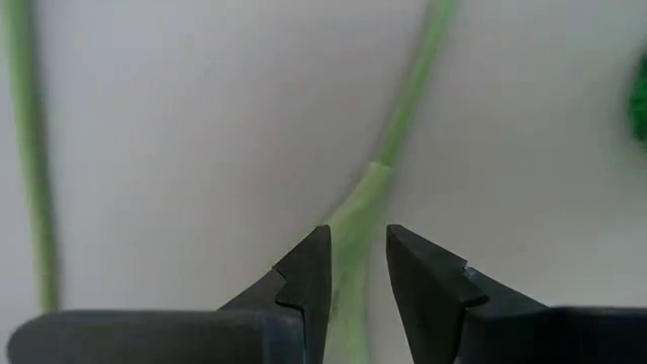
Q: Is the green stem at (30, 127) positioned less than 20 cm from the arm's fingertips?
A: yes
